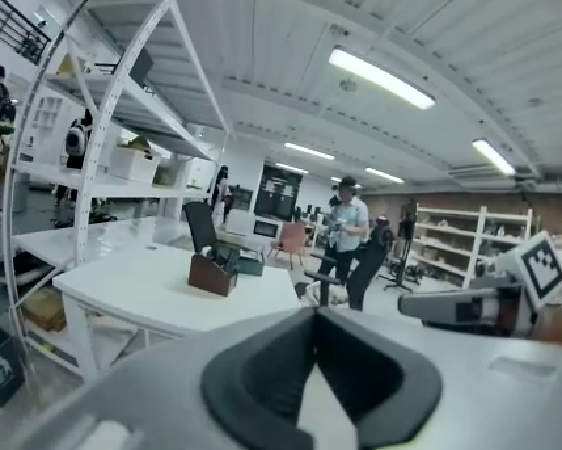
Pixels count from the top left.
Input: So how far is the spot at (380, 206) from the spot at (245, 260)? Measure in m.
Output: Roughly 4.86 meters
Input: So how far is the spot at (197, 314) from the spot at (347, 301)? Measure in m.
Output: Roughly 1.21 meters
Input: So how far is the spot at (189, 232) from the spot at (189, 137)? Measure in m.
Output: Roughly 0.99 meters
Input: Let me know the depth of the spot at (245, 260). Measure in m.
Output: Roughly 0.92 meters
